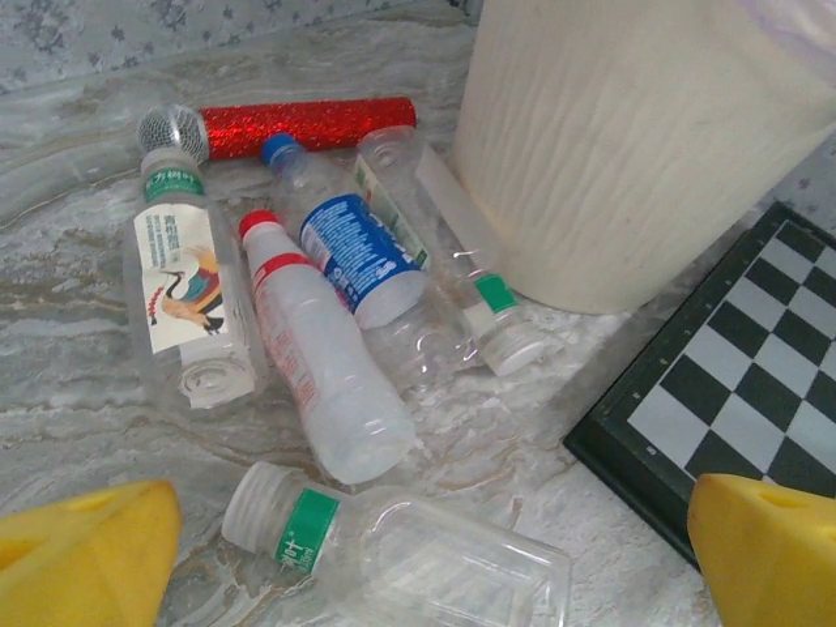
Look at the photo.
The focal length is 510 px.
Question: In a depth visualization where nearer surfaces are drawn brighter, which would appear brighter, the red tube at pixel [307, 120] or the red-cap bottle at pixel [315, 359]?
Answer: the red-cap bottle

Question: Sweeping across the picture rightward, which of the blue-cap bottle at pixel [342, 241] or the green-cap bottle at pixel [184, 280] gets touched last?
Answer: the blue-cap bottle

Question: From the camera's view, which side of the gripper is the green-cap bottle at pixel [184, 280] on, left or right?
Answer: left

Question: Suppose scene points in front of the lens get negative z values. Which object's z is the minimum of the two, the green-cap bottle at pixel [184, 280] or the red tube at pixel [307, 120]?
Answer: the red tube

